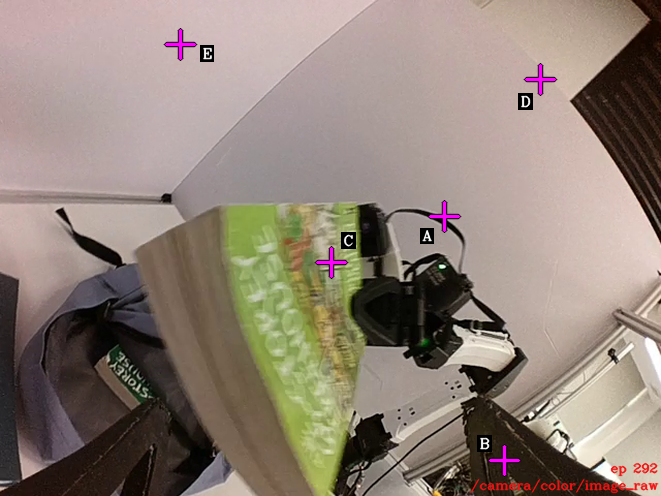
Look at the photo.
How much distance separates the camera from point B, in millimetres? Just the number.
70
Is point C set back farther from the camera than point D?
no
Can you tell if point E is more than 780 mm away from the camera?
no
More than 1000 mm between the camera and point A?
no
